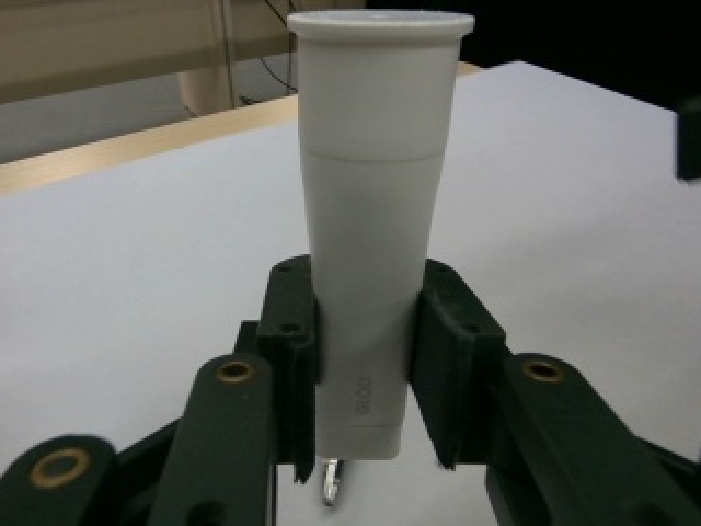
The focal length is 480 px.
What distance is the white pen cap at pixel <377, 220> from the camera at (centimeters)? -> The white pen cap at pixel <377, 220> sits about 6.9 cm away.
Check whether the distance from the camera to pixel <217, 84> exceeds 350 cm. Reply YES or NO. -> NO
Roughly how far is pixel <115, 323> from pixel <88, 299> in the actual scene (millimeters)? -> About 25 mm, straight-line.
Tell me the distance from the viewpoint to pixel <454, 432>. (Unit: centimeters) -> It's roughly 7.0 cm from the lens.
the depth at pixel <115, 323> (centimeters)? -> Roughly 22.9 cm from the viewpoint.
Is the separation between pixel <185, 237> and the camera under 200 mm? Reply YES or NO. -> NO
